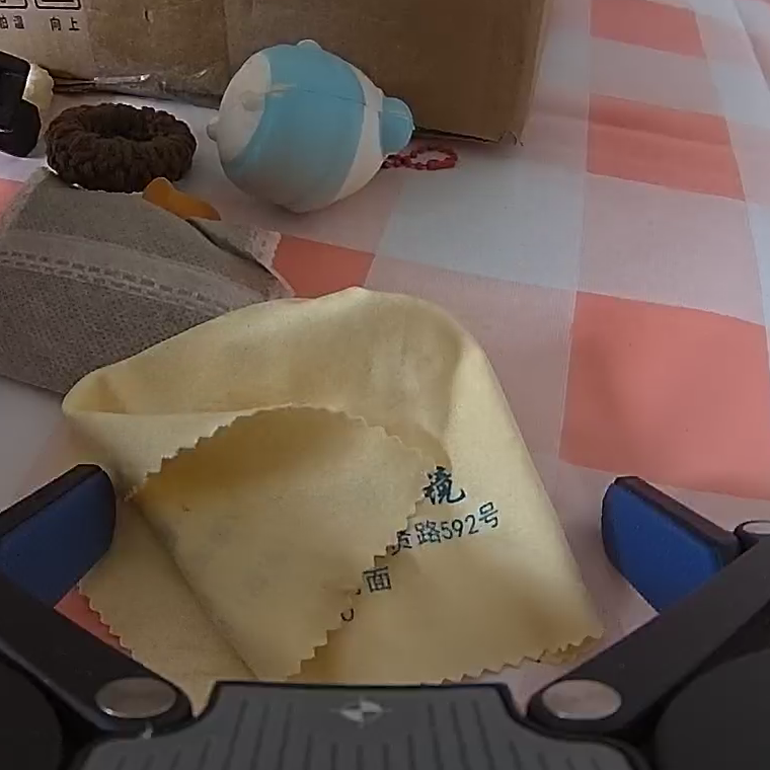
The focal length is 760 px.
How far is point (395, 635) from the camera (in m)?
0.126
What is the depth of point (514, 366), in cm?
17.8
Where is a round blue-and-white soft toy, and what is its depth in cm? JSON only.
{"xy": [311, 123], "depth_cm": 18.6}
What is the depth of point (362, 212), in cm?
21.7
